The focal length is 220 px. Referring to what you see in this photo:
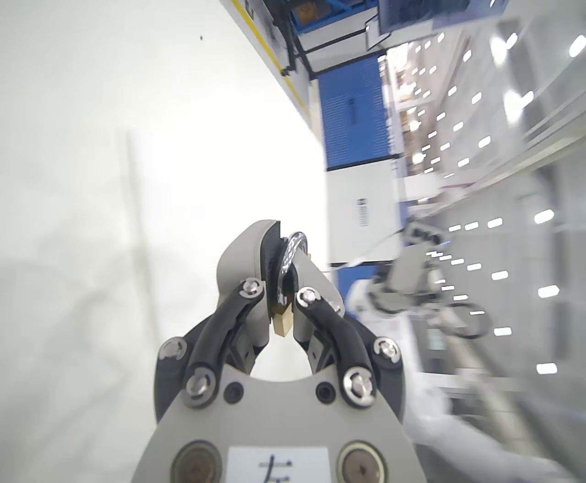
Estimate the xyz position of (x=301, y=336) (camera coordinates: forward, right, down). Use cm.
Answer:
(9.2, 0.7, 4.0)

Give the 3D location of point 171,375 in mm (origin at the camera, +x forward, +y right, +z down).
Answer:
(65, -35, 41)

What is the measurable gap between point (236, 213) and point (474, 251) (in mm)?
6327

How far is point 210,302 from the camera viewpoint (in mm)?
221

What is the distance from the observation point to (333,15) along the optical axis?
86.51 inches

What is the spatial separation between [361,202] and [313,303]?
306.1cm

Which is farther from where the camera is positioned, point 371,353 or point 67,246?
point 67,246

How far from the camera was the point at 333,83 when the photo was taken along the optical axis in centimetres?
308.6

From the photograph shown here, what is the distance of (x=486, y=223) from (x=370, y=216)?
137.62 inches

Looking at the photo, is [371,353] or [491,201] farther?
[491,201]

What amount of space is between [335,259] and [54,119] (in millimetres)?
3087

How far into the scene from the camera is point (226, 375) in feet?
0.21

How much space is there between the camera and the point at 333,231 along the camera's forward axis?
306.3cm

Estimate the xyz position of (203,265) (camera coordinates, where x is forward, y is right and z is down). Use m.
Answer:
(0.214, -0.079, 0.023)

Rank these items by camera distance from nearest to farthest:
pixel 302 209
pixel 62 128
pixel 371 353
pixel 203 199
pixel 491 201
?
1. pixel 371 353
2. pixel 62 128
3. pixel 203 199
4. pixel 302 209
5. pixel 491 201

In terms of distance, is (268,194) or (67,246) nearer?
(67,246)

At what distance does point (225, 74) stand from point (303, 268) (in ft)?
0.88

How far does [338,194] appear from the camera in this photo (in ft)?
10.09

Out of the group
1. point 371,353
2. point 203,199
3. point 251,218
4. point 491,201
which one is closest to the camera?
point 371,353

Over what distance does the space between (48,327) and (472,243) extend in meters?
6.49

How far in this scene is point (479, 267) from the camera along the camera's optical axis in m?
4.71

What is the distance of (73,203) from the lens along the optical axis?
12.1 cm

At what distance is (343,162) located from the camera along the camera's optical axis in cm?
309.0
